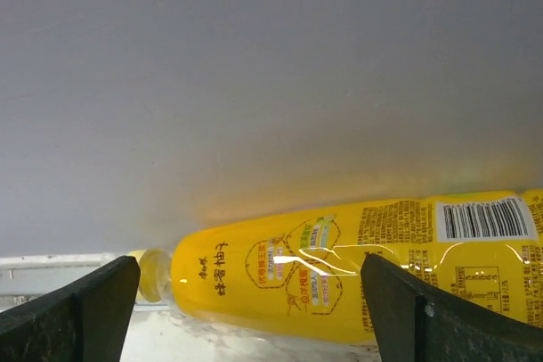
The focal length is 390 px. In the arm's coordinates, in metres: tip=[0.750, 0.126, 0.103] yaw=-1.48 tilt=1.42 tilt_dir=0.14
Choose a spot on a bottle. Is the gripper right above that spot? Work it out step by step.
Bottle: at (260, 274)
Where the gripper would land: (264, 281)
Offset right in the image ≈ -0.003 m
Offset up in the image ≈ 0.003 m
Image right, in the arm's axes = (cos(yaw), sin(yaw)) = (cos(-1.48), sin(-1.48)) = (0.091, -0.996)
Image up, in the arm's axes = (-sin(yaw), cos(yaw)) = (0.996, 0.091)
Move = offset right × image right + offset up × image up = -0.003 × (0.091, -0.996) + 0.003 × (0.996, 0.091) = (0.003, 0.003) m
Target = tip + move = (0.750, 0.126) + (0.003, 0.003) = (0.753, 0.129) m
Distance to move = √(0.003² + 0.003²) = 0.004 m
Lined up (within 0.02 m)? 0.004 < 0.02, so yes
